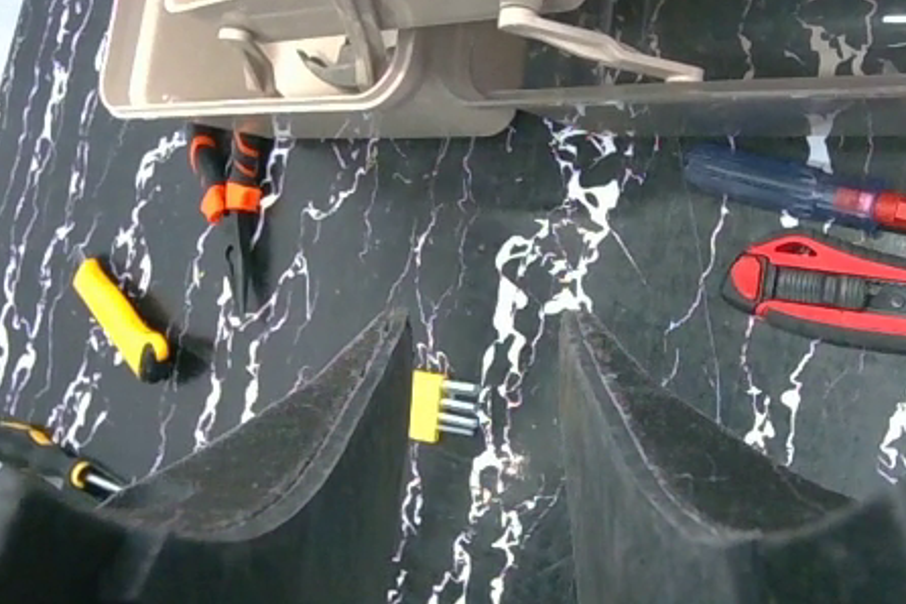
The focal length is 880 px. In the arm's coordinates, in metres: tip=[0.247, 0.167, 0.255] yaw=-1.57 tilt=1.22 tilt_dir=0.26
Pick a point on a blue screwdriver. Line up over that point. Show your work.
Blue screwdriver: pixel (781, 186)
Where the gripper would land: (823, 392)
Offset right in the image ~ -0.004 m
Offset up in the image ~ 0.080 m
Image right, in the arm's axes = (cos(yaw), sin(yaw)) = (cos(-1.57), sin(-1.57)) = (0.001, -1.000)
Image up, in the arm's axes = (-sin(yaw), cos(yaw)) = (1.000, 0.001)
Move = offset right * image right + offset up * image up = -0.004 * (0.001, -1.000) + 0.080 * (1.000, 0.001) = (0.080, 0.004) m
Goal = tip + move = (0.247, 0.167) + (0.080, 0.004) = (0.327, 0.171) m
Distance to move = sqrt(0.080**2 + 0.004**2) = 0.080 m
Already lined up (within 0.02 m)? 0.080 >= 0.02, so no
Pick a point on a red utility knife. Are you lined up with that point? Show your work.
Red utility knife: pixel (848, 295)
Where the gripper would land: (823, 392)
Offset right in the image ~ 0.017 m
Offset up in the image ~ 0.033 m
Image right, in the arm's axes = (cos(yaw), sin(yaw)) = (cos(-1.57), sin(-1.57)) = (0.001, -1.000)
Image up, in the arm's axes = (-sin(yaw), cos(yaw)) = (1.000, 0.001)
Move = offset right * image right + offset up * image up = 0.017 * (0.001, -1.000) + 0.033 * (1.000, 0.001) = (0.033, -0.017) m
Goal = tip + move = (0.247, 0.167) + (0.033, -0.017) = (0.280, 0.150) m
Distance to move = sqrt(0.033**2 + (-0.017)**2) = 0.037 m
Lined up (within 0.02 m)? 0.037 >= 0.02, so no
